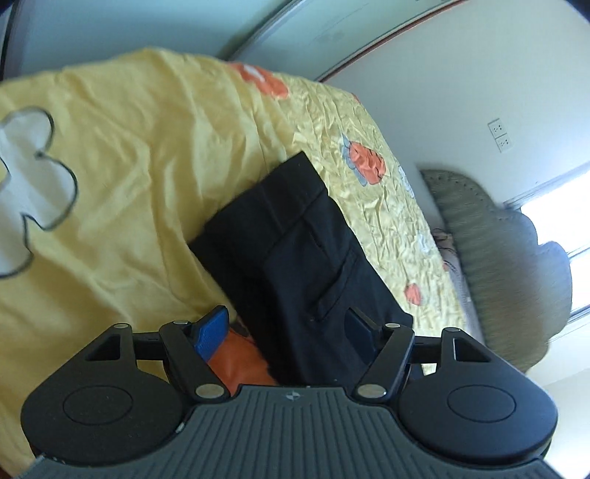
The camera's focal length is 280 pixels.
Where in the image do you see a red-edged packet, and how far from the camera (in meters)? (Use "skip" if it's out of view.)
skip
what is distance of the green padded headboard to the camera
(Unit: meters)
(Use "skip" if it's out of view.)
1.370
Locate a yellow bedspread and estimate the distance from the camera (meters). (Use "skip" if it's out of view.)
x=129, y=165, 0.139m
